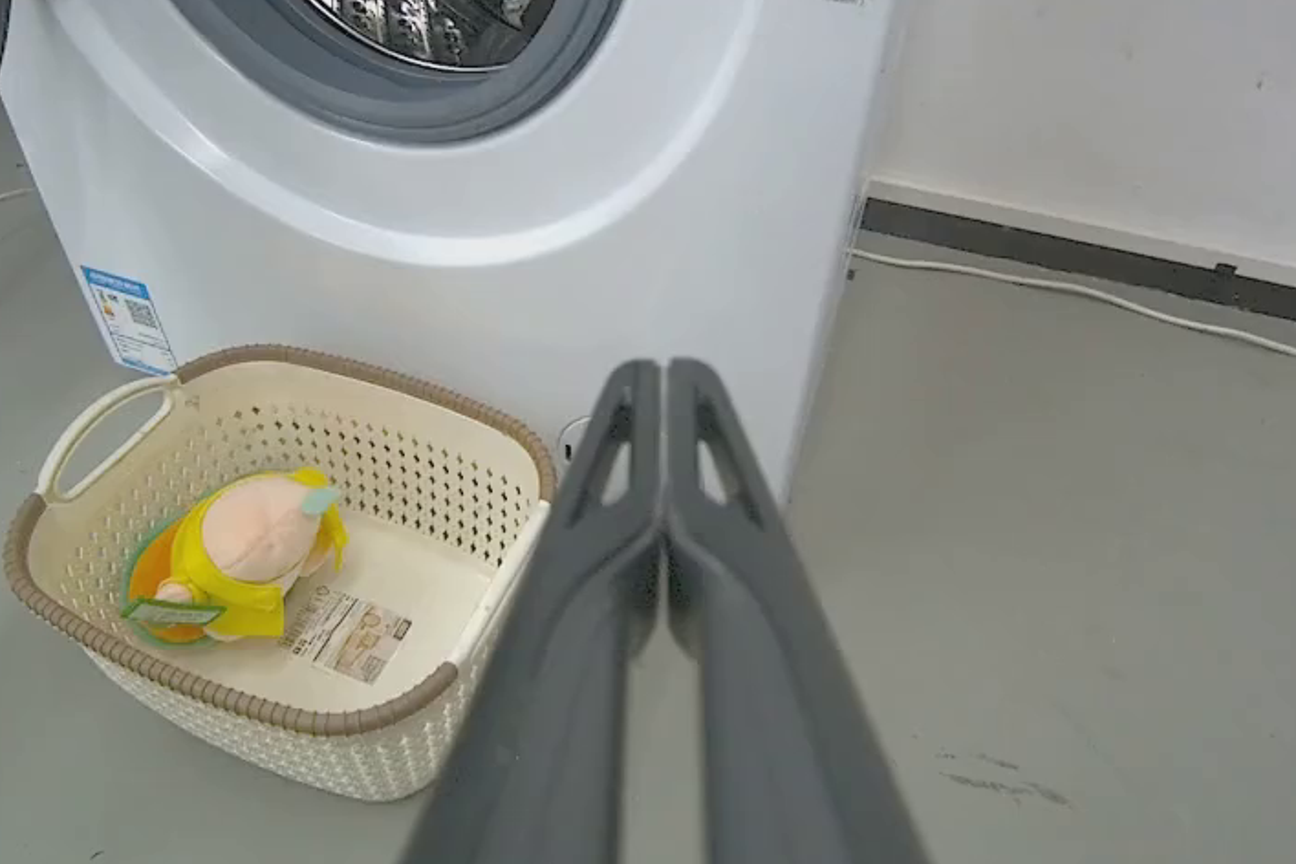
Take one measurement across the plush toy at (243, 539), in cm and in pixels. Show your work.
Actual size ≈ 7.7 cm
Edges: (200, 503), (293, 582)
Size in the image = √((293 - 200)² + (582 - 503)²) = 122 px
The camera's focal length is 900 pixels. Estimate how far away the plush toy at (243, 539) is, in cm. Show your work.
Depth = focal length × actual size / size in the image = 900 × 7.7 / 122 = 56.8 cm
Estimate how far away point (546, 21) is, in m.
0.49
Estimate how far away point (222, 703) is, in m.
0.45
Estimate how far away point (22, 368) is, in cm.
85.6
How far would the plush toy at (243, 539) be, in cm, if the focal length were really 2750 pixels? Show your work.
Depth = focal length × actual size / size in the image = 2750 × 7.7 / 122 = 173.6 cm
